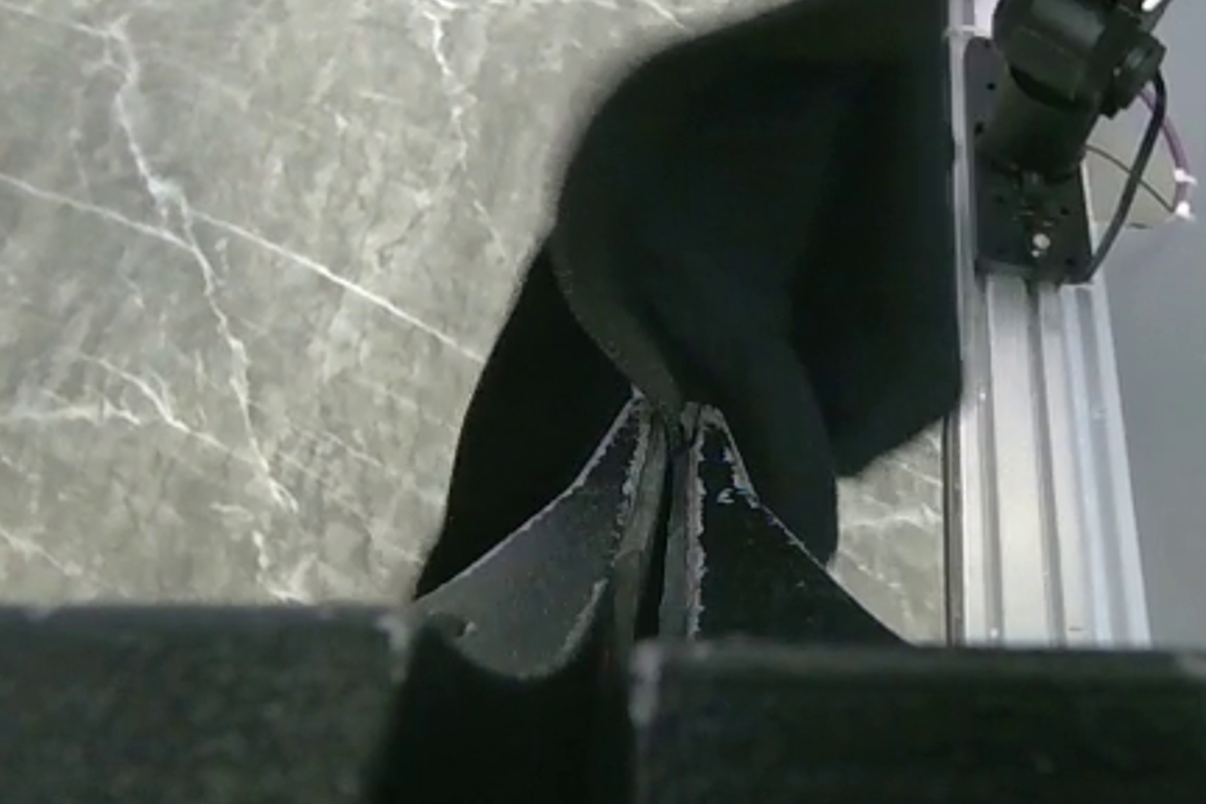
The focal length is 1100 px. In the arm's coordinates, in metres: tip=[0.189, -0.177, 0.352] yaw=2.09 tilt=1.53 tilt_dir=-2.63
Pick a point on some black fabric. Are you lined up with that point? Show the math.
Black fabric: pixel (743, 258)
Where the gripper would land, going straight down: (681, 429)
Error right in the picture ≈ 0.008 m
Error up in the picture ≈ 0.024 m
Picture right, in the arm's axes = (cos(yaw), sin(yaw)) = (cos(2.09), sin(2.09)) = (-0.496, 0.868)
Picture up, in the arm's axes = (-sin(yaw), cos(yaw)) = (-0.868, -0.496)
Move = error right · picture right + error up · picture up = 0.008 · (-0.496, 0.868) + 0.024 · (-0.868, -0.496) = (-0.025, -0.005) m
Target = tip + move = (0.189, -0.177) + (-0.025, -0.005) = (0.164, -0.182) m
Distance to move = √((-0.025)² + (-0.005)²) = 0.025 m
Lined up (within 0.02 m)? 0.025 ≥ 0.02, so no
